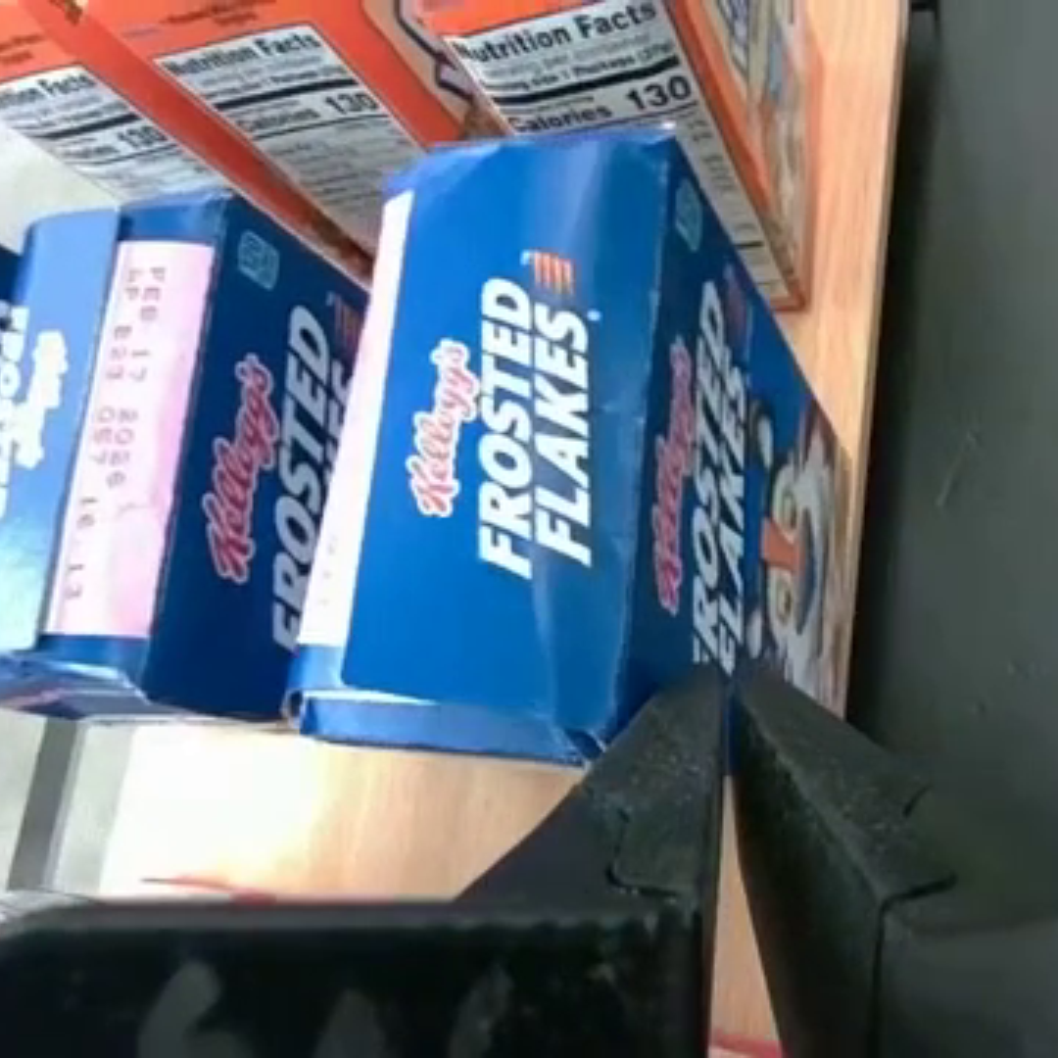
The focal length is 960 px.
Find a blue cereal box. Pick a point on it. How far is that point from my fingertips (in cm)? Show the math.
Where the fingertips would meet: at (725, 704), depth ≈ 11.0 cm
Blue cereal box: at (580, 527), depth ≈ 9.7 cm
Forward = object depth - fingertip depth = 9.7 - 11.0 = -1.3 cm
Right of the fingertips ≈ -1.6 cm
Down from the fingertips ≈ -2.0 cm
Straight-line distance = sqrt(forward^2 + right^2 + down^2) = sqrt((-1.3)^2 + (-1.6)^2 + (-2.0)^2) = 2.9 cm
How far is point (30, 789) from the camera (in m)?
1.468
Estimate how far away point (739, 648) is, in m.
0.130
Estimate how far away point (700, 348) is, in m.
0.117
